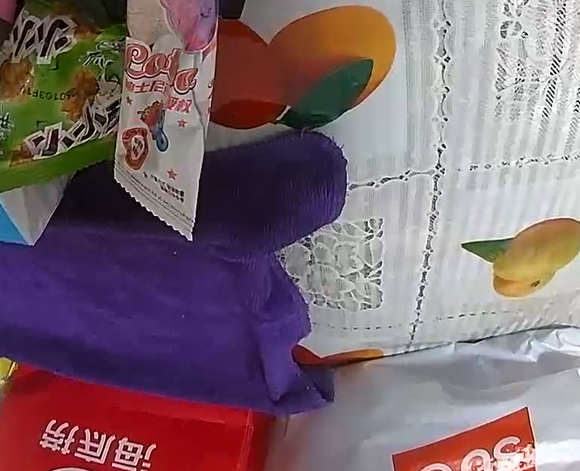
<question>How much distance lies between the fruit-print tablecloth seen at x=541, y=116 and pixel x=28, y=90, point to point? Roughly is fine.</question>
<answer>About 19 cm apart.</answer>
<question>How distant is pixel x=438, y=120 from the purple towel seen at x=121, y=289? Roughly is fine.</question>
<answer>Around 21 cm, point to point.</answer>
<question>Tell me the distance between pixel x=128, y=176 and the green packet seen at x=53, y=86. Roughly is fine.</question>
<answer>Best guess: 4 cm.</answer>
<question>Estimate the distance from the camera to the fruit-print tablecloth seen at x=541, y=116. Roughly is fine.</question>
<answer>Depth: 16 cm.</answer>
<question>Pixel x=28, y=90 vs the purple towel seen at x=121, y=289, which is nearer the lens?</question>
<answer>It looks like pixel x=28, y=90 is nearer.</answer>
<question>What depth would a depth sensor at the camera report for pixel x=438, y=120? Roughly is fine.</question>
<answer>Pixel x=438, y=120 sits about 17 cm away.</answer>
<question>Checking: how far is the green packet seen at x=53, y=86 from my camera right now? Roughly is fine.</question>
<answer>12 cm.</answer>
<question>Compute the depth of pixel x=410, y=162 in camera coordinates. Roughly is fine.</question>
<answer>19 cm, roughly.</answer>
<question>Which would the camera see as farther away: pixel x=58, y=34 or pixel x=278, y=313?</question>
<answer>Pixel x=278, y=313 is further.</answer>
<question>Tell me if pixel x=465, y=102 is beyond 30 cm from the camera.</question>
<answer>No.</answer>
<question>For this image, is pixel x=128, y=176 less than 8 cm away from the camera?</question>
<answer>No.</answer>
